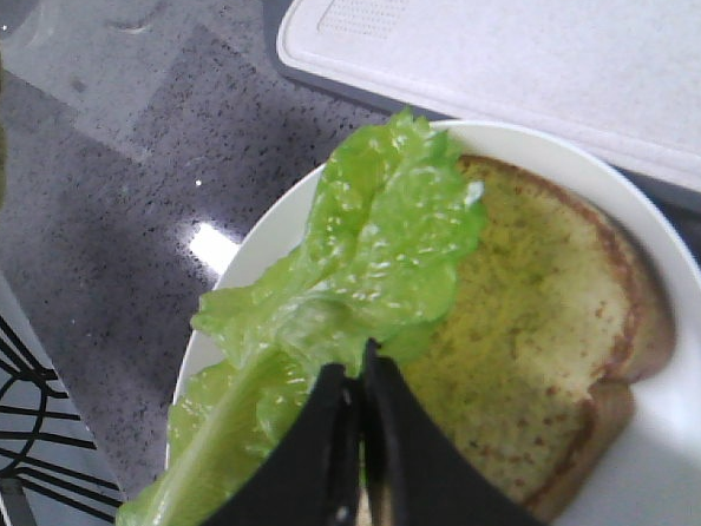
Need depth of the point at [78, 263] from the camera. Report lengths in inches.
14 inches
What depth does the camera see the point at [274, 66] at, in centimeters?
30 centimeters
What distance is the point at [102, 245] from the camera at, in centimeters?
35 centimeters
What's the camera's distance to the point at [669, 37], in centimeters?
18 centimeters
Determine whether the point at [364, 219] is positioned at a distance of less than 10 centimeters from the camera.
no
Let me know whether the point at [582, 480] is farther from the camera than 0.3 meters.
no
